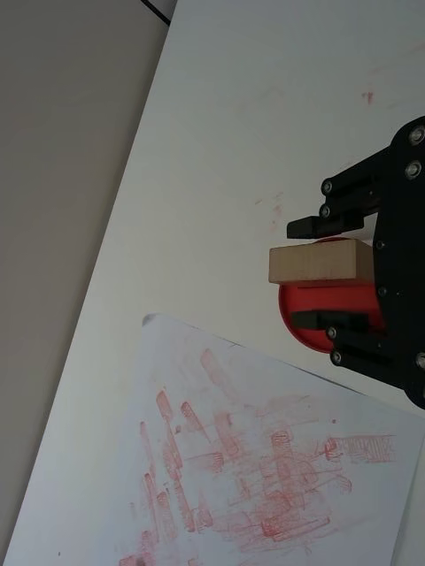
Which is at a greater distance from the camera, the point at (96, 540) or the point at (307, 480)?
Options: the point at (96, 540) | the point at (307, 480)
the point at (96, 540)
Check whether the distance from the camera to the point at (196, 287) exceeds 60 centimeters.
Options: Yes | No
No
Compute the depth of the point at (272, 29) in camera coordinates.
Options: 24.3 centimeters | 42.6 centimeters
24.3 centimeters
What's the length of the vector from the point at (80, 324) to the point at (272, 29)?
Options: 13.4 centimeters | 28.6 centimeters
28.6 centimeters
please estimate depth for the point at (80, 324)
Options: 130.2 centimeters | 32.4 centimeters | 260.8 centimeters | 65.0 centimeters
32.4 centimeters
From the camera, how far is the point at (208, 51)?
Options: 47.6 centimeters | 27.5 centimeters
27.5 centimeters
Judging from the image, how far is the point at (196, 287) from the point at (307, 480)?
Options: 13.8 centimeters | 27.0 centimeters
13.8 centimeters
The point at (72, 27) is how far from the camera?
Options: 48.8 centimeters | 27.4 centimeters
27.4 centimeters
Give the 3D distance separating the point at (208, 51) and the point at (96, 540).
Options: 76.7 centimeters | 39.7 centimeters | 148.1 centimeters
39.7 centimeters
